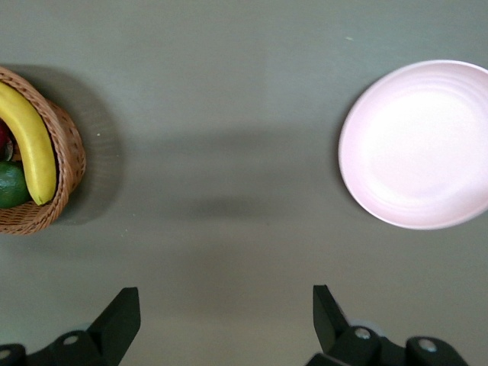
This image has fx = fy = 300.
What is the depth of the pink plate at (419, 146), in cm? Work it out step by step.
True span ≈ 19.9 cm
Edges: (412, 64), (412, 229)
Span in the image = 229 - 64 = 165 px
Depth = focal length · true span / span in the image = 300 · 19.9 / 165 = 36.2 cm
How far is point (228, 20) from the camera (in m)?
0.372
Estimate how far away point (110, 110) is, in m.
0.434
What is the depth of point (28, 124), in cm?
40.2
